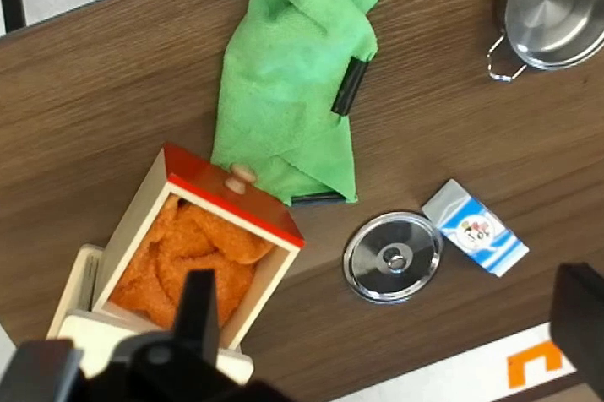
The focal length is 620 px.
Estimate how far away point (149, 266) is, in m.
0.498
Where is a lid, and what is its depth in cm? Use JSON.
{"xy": [392, 257], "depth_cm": 60.4}
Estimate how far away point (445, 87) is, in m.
0.531
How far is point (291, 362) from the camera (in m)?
0.646
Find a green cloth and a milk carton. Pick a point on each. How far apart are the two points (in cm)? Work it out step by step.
Green cloth: at (295, 78), depth ~ 49.5 cm
Milk carton: at (476, 228), depth ~ 58.5 cm
Gap across the image ~ 21.1 cm
Depth gap = 58.5 - 49.5 = 9.0 cm
Straight-line distance = sqrt(gap across the image**2 + depth gap**2) = sqrt(21.1**2 + 9.0**2) = 22.9 cm
